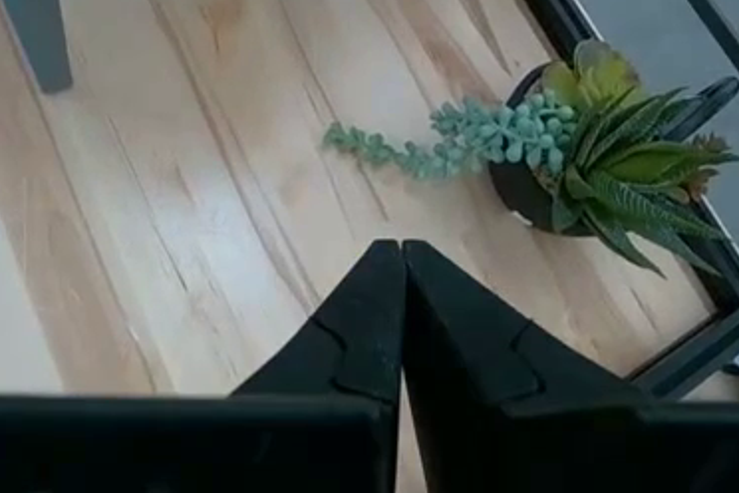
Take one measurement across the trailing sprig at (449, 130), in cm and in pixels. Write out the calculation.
Physical size ~ 4.1 cm
Endpoints: (448, 103), (452, 175)
Apparent size = sqrt((452 - 448)**2 + (175 - 103)**2) = 72 px
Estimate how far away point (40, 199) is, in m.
0.320
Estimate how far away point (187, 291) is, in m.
0.323
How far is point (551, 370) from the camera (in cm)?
6.3
